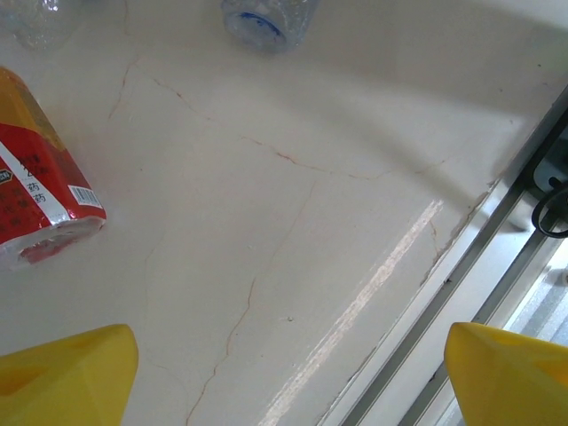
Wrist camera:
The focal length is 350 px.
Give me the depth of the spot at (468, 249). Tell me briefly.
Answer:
From where the picture was taken, the spot at (468, 249) is about 22.4 centimetres away.
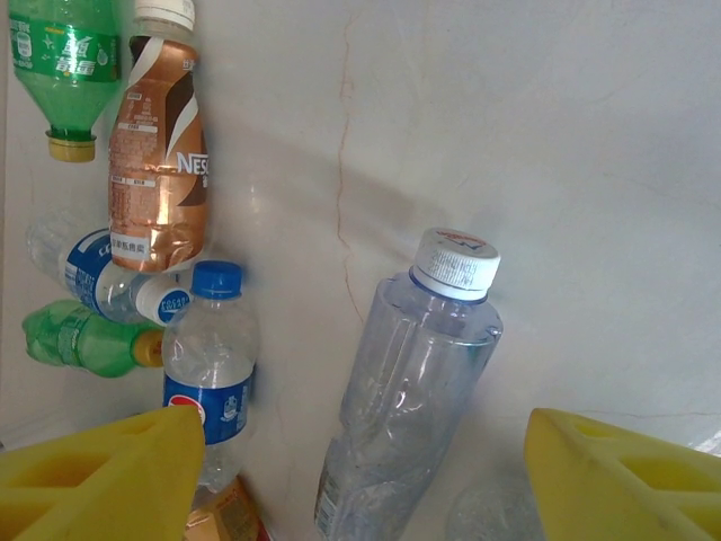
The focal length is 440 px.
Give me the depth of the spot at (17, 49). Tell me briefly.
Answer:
From where the picture was taken, the spot at (17, 49) is about 28.3 centimetres away.
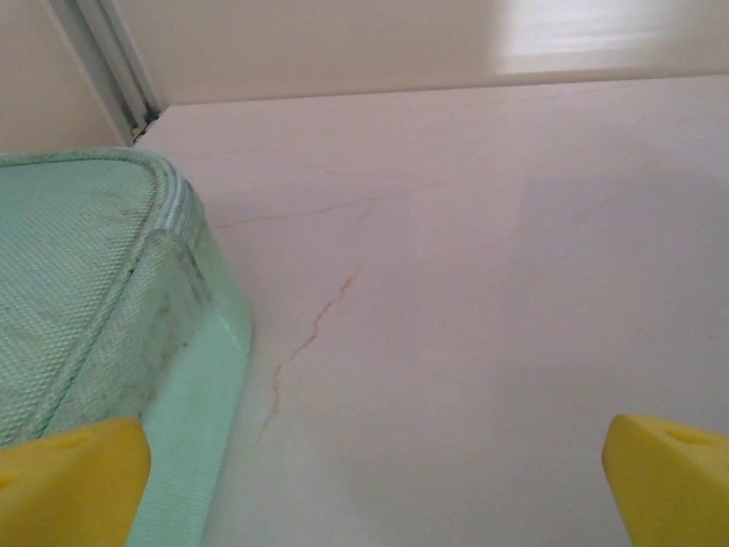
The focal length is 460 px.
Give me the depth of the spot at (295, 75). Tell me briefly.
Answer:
From where the picture was taken, the spot at (295, 75) is about 43.8 centimetres away.
